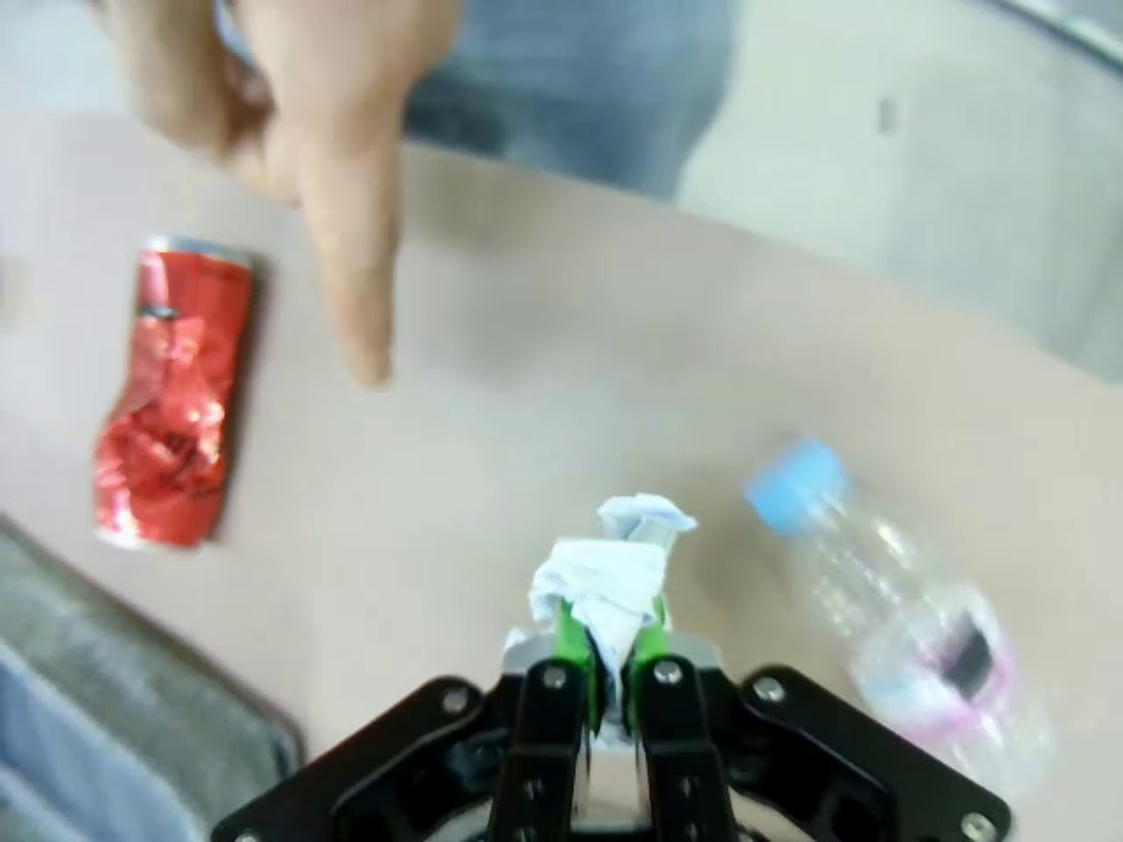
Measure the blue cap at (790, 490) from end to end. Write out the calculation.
True size ≈ 3.0 cm
Endpoints: (762, 517), (832, 453)
Size in the image = √((832 − 762)² + (517 − 453)²) = 95 px
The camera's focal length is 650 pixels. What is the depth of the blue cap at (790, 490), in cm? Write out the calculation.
Distance from the camera = focal length × true size ÷ size in the image = 650 × 3.0 ÷ 95 = 20.5 cm
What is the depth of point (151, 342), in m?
0.217
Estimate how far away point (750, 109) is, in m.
1.074
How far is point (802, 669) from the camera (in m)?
0.225
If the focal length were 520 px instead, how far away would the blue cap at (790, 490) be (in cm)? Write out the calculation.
Distance from the camera = focal length × true size ÷ size in the image = 520 × 3.0 ÷ 95 = 16.4 cm
